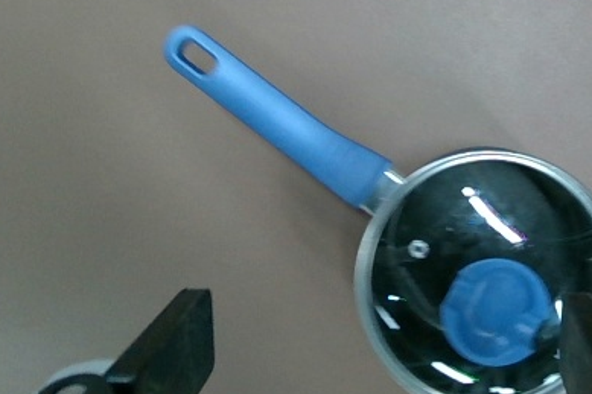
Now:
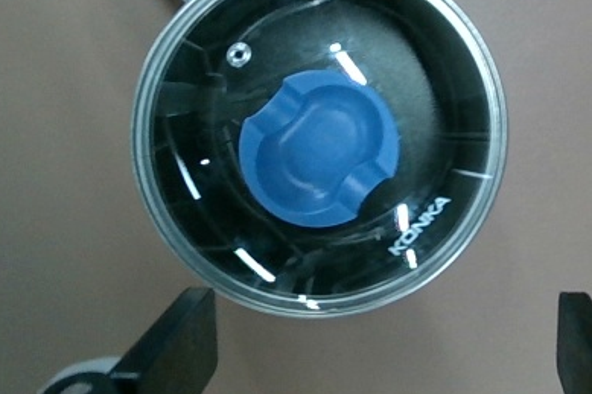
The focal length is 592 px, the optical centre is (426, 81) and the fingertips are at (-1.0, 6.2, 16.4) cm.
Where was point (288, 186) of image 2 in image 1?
[480, 339]
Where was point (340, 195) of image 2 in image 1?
[515, 338]
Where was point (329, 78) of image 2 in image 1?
[490, 264]
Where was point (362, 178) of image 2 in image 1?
[527, 322]
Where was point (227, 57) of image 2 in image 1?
[410, 251]
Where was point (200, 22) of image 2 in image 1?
[385, 232]
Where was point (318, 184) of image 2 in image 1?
[499, 332]
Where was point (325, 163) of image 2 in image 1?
[501, 318]
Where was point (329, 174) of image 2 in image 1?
[504, 324]
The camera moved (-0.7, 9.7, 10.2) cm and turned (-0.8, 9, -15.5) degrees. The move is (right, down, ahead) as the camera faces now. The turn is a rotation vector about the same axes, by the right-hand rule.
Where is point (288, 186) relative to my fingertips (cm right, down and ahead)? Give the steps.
In image 1: (480, 339)
Lens distortion: small
Corrected for the turn = (480, 339) rotated by (0.8, -9, 15.5) degrees = (318, 324)
Parallax in y = 324 - 186 = 138 px
Pixels from centre = 324 - 81 = 243 px
Depth = (focal length · move down - pixels from centre · move ahead) / parallax = (592 · 9.7 - 243 · 10.2) / 138 = (5742.4 - 2478.6) / 138 = 3263.8 / 138 = 23.7 cm
Right of the camera = (x - centre x) · depth / focal length = (288 - 426) · 23.7 / 592 = -5.5 cm
Down from the camera = (y - centre y) · depth / focal length = (186 - 81) · 23.7 / 592 = 4.2 cm
Offset = (right, down, depth) - fingertips = (-5.5, 4.2, 23.7) - (-1.0, 6.2, 16.4) = (-4.5, -2.0, 7.3) cm
If I closed now, would that point be between the fingertips? no
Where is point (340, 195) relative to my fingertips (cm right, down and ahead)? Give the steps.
In image 1: (515, 338)
Lens distortion: small
Corrected for the turn = (515, 338) rotated by (0.8, -9, 15.5) degrees = (352, 330)
Parallax in y = 330 - 195 = 135 px
Pixels from centre = 330 - 81 = 249 px
Depth = (focal length · move down - pixels from centre · move ahead) / parallax = (592 · 9.7 - 249 · 10.2) / 135 = (5742.4 - 2539.8) / 135 = 3202.6 / 135 = 23.7 cm
Right of the camera = (x - centre x) · depth / focal length = (340 - 426) · 23.7 / 592 = -3.4 cm
Down from the camera = (y - centre y) · depth / focal length = (195 - 81) · 23.7 / 592 = 4.6 cm
Offset = (right, down, depth) - fingertips = (-3.4, 4.6, 23.7) - (-1.0, 6.2, 16.4) = (-2.4, -1.6, 7.3) cm
If I closed now, would that point be between the fingertips? no
